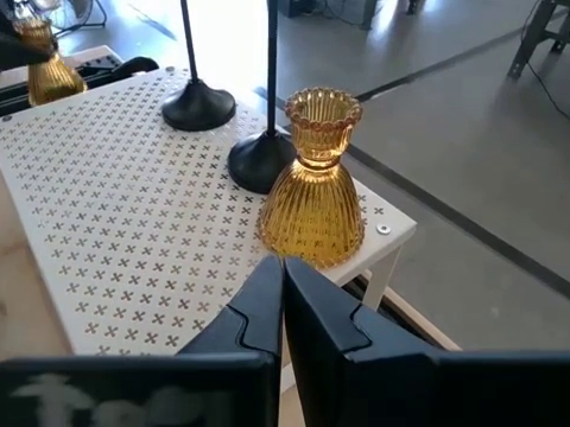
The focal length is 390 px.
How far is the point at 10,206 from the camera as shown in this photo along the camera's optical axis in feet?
1.466

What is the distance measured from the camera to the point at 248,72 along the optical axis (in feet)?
8.663

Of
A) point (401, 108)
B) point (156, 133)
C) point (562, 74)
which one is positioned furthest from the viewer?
point (562, 74)

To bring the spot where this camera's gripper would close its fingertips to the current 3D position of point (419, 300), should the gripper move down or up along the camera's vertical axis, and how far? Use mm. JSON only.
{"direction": "down", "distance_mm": 291}

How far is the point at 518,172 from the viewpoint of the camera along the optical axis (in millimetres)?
1983

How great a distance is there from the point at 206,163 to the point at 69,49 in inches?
129.17

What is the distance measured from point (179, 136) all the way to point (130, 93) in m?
0.099

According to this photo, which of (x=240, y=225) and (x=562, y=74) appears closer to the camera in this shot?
(x=240, y=225)

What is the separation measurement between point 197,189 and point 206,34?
10.675ft

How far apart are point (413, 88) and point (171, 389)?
9.067ft

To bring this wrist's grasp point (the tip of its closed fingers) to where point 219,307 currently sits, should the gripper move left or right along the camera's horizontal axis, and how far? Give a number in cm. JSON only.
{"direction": "left", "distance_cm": 3.8}

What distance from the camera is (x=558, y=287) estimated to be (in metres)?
1.505

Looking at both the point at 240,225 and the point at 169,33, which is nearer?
the point at 240,225

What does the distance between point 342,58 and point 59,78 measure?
268.4cm

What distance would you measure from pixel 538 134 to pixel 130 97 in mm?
2422

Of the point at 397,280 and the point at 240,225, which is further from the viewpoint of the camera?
the point at 397,280

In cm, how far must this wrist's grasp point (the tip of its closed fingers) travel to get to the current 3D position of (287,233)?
12.2

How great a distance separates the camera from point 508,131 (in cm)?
223.2

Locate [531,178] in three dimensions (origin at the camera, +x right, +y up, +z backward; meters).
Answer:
(1.173, 0.168, -1.950)

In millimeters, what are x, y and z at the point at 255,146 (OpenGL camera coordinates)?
(-22, 50, -290)

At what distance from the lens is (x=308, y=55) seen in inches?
112.35

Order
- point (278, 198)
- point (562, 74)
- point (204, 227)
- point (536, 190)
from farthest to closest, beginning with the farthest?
point (562, 74), point (536, 190), point (204, 227), point (278, 198)

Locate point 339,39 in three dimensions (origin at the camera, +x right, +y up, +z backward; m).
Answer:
(0.418, 1.367, -3.070)

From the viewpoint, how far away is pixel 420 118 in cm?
230.4

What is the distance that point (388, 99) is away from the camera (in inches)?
95.94

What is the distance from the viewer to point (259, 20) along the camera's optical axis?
3339 mm

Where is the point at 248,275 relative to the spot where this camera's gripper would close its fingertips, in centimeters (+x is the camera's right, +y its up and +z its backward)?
(-2.3, -1.9, -12.1)
